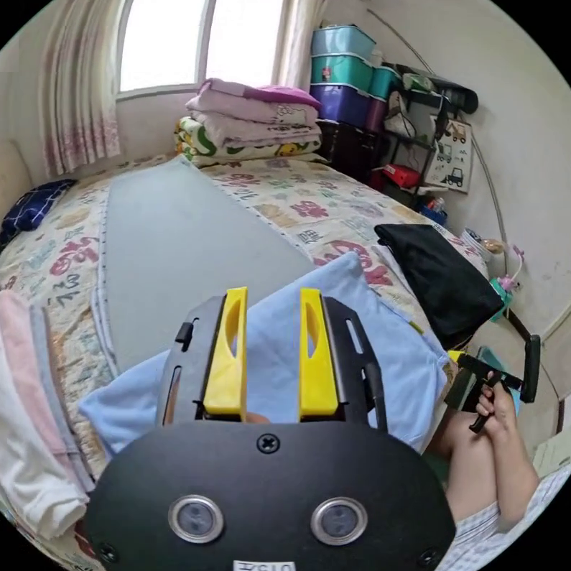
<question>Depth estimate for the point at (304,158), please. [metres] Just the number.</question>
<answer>1.468</answer>
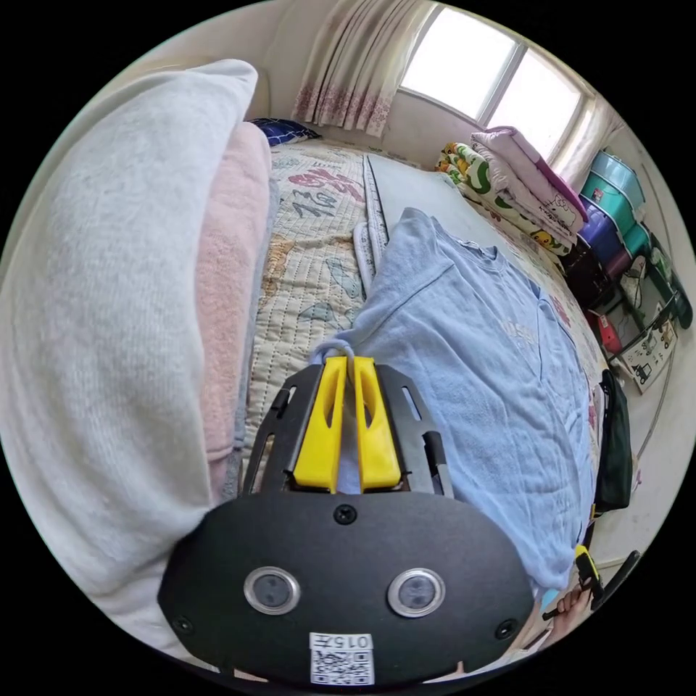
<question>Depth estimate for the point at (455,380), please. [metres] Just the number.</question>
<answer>0.209</answer>
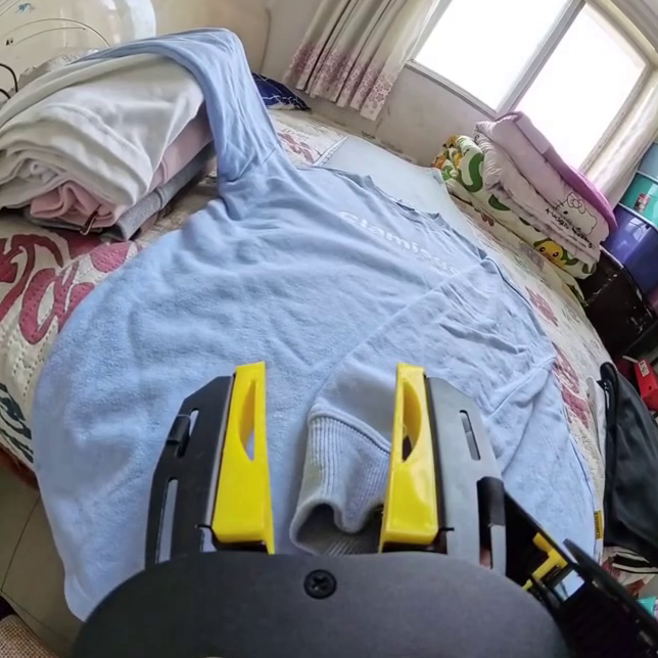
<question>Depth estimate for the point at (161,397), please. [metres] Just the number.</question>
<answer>0.174</answer>
